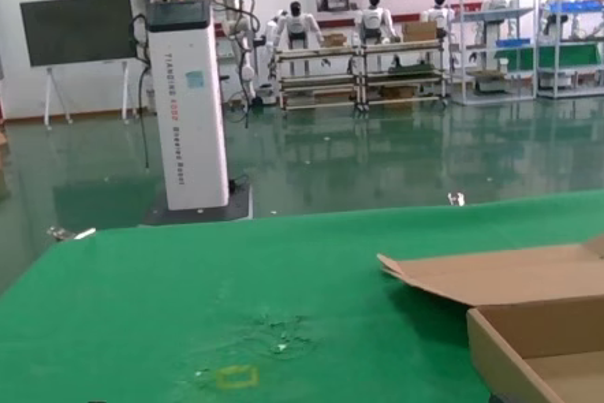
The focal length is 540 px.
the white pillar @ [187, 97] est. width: 0.33 m
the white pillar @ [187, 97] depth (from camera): 2.75 m
